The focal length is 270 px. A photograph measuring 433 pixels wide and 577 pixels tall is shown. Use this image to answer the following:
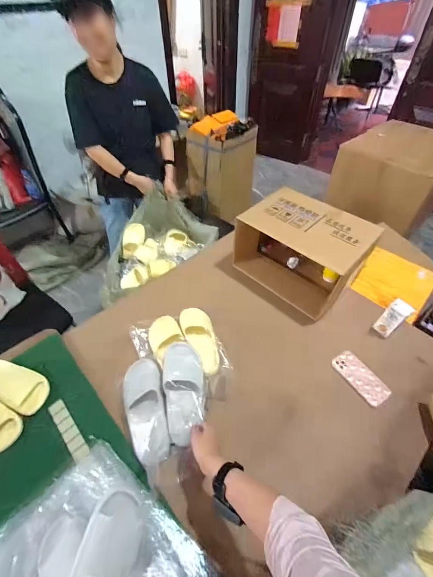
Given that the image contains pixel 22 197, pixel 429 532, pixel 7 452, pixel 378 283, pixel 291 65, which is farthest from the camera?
pixel 291 65

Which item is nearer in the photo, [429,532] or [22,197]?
[429,532]

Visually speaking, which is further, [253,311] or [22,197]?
[22,197]

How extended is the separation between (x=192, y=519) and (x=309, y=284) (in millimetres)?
770

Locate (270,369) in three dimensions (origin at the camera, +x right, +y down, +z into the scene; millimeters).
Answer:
(224, 335, 1100)

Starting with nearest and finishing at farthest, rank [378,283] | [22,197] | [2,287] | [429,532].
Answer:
[429,532], [378,283], [2,287], [22,197]

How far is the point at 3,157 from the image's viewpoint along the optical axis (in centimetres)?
157.5

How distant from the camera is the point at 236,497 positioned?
482 mm

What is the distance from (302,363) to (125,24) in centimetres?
238.0

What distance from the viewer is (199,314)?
2.870 feet

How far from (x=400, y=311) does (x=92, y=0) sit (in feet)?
4.608

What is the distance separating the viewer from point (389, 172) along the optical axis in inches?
59.92

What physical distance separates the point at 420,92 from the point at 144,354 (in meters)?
2.414

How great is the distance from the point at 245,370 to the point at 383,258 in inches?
28.37

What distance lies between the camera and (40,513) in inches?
22.60

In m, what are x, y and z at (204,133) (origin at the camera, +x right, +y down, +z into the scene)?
(-0.081, -1.034, 1.763)

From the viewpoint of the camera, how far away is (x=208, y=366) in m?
0.786

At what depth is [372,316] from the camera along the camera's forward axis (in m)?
0.899

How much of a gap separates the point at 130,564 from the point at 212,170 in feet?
6.481

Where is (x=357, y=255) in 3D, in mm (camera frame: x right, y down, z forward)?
(401, -94, 757)

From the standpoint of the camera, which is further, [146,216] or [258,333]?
[146,216]

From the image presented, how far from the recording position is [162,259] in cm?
115.4

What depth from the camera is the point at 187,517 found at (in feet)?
1.955
